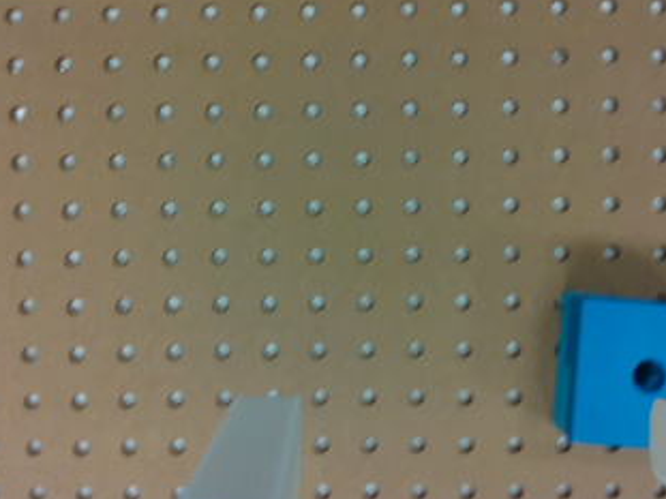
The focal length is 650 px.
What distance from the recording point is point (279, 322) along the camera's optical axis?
344 millimetres

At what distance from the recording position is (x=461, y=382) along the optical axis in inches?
13.54

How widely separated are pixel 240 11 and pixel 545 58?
0.513 ft

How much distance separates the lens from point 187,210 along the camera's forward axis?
1.120 ft

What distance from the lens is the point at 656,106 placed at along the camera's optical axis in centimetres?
33.6

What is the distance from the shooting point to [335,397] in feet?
1.133

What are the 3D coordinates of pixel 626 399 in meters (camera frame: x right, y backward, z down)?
(0.139, -0.314, 0.071)

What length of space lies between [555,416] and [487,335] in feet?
0.177

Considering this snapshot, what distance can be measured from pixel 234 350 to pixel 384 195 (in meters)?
0.112

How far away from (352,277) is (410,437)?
3.53 inches

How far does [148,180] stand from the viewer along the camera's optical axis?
0.341 meters

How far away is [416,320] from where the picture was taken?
0.343 meters

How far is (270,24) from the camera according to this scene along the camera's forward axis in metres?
0.336

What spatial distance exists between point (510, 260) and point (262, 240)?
129 mm

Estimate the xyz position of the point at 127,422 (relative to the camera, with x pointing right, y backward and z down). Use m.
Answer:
(-0.108, -0.348, 0.091)

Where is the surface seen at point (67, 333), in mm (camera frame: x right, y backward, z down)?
(-139, -345, 44)

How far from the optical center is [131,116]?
33.9 centimetres

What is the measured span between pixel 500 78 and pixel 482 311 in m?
0.120
